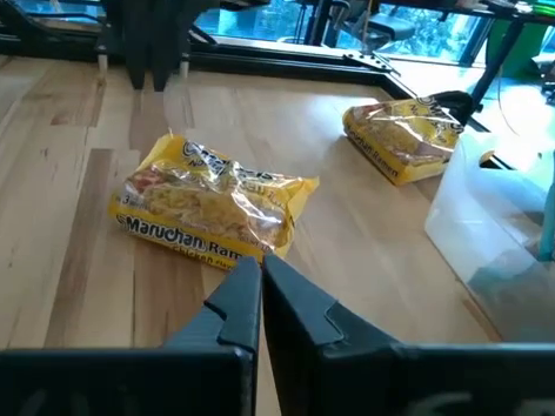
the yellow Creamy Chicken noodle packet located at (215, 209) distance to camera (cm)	24.3
